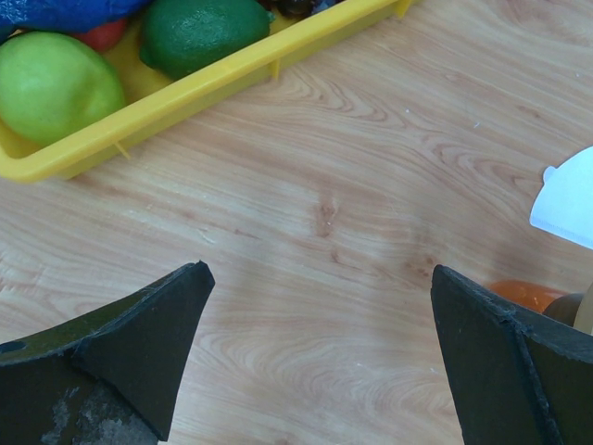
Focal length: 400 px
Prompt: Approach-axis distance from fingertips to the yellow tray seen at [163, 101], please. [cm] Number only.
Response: 12.9

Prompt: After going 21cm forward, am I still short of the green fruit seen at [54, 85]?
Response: no

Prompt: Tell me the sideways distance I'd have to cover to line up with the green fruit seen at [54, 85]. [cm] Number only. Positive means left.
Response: 14.7

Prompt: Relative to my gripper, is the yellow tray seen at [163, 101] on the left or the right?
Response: left

